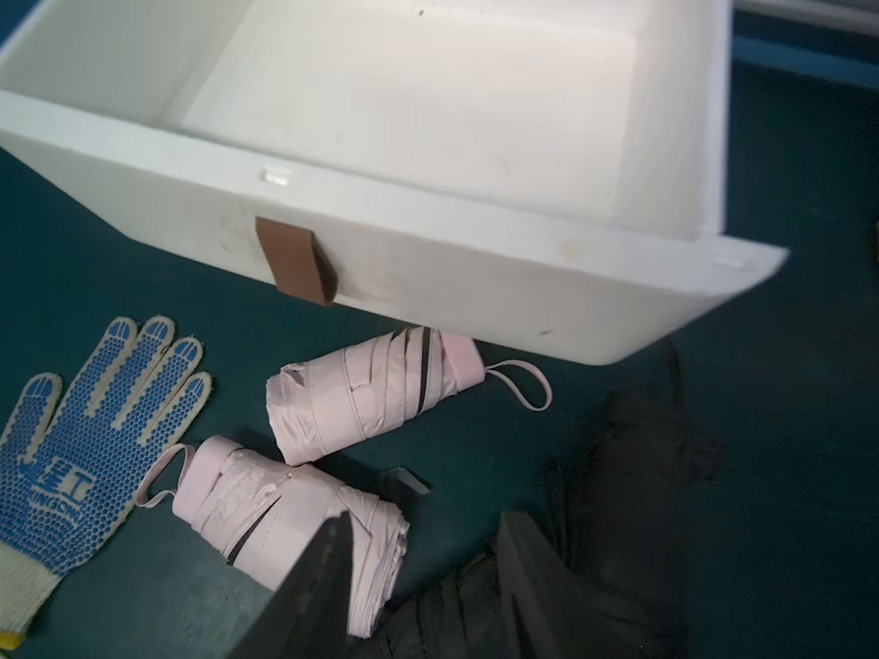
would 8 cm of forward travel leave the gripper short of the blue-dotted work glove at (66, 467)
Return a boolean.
true
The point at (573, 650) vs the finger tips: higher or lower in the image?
lower
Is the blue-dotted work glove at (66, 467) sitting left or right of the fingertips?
left
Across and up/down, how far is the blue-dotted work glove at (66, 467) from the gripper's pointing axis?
27.4 cm to the left, then 13.6 cm down
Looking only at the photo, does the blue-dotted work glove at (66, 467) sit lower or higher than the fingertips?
higher
